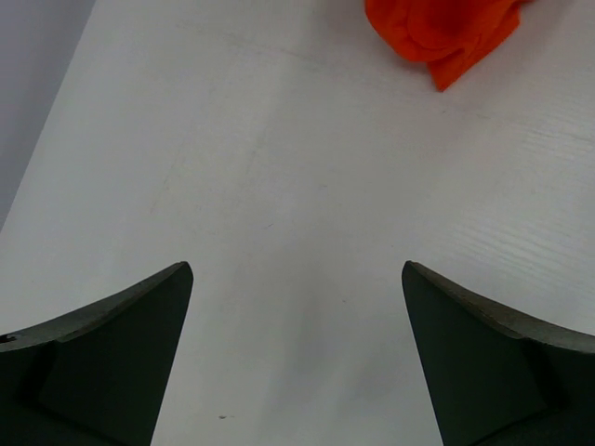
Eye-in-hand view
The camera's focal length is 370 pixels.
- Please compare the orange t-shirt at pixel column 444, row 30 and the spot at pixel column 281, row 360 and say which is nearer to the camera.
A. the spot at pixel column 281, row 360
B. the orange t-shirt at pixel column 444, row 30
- B
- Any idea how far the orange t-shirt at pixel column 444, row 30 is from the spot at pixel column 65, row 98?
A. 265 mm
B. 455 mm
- B
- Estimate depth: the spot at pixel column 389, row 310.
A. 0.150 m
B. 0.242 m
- B
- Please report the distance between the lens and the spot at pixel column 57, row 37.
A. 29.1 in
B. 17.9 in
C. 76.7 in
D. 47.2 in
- B
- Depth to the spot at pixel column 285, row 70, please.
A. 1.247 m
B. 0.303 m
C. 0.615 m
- B
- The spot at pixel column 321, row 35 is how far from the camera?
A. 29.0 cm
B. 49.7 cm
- A
